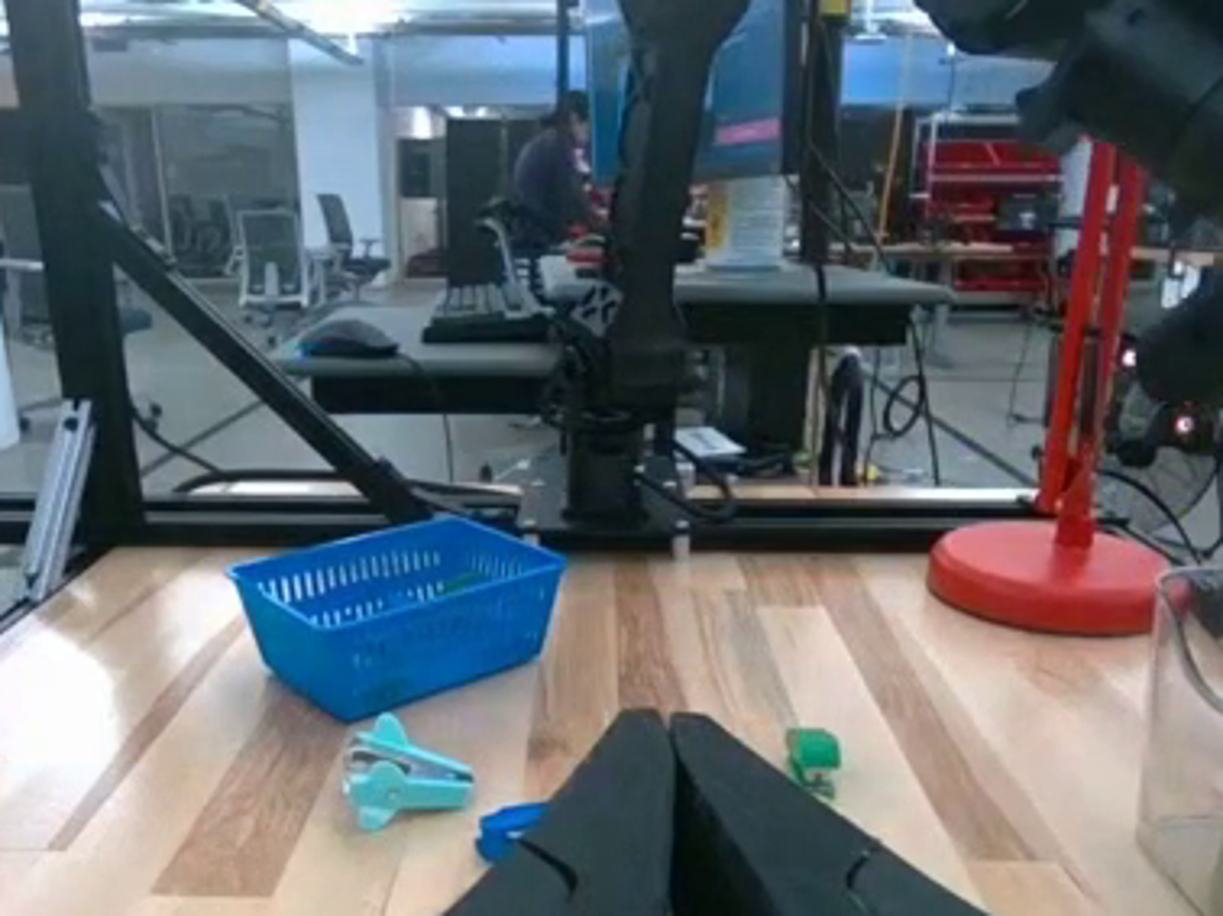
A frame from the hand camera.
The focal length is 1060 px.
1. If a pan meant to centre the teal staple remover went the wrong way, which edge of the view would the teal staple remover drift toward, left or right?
Left.
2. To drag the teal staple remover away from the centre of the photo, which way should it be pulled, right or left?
Left.
